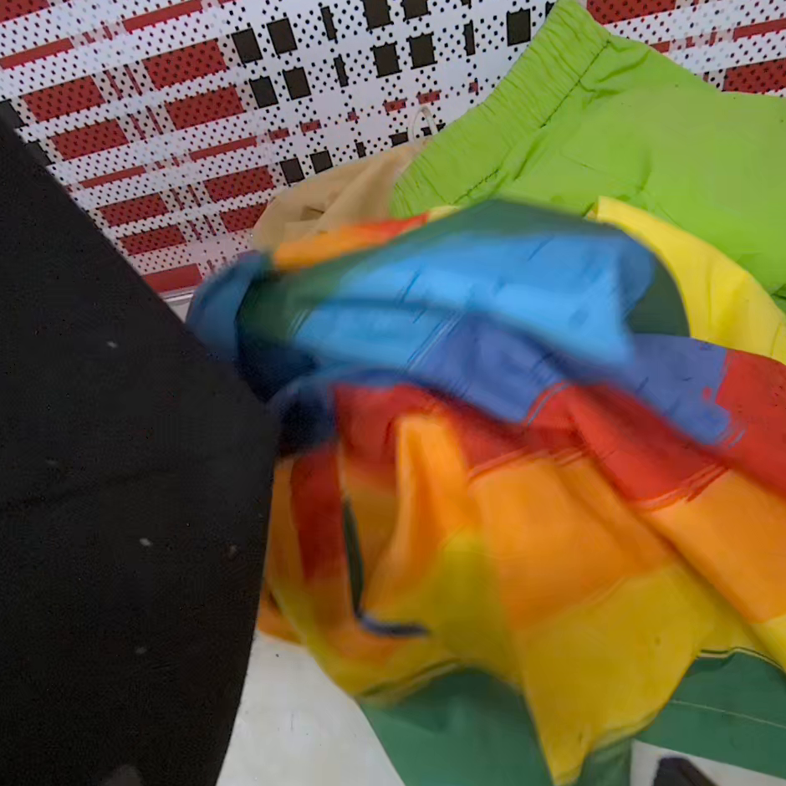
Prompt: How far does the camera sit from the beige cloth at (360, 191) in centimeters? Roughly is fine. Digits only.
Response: 50

